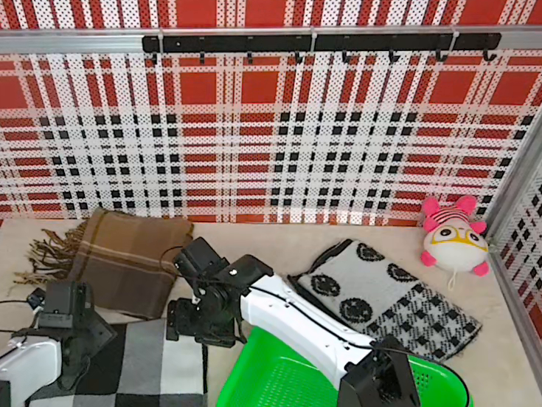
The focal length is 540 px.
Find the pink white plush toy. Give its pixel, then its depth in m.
(456, 241), 1.110 m
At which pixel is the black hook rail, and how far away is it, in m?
(250, 46), 0.899 m
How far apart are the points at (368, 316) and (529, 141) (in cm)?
48.5
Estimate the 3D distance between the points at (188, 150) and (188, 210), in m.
0.179
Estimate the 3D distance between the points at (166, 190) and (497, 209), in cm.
74.1
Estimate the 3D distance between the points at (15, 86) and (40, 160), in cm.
18.5
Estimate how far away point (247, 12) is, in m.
0.897
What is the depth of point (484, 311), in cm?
109.2
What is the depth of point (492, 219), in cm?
122.8
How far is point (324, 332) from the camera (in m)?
0.658
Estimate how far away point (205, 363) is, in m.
1.007
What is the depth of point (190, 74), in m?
0.996
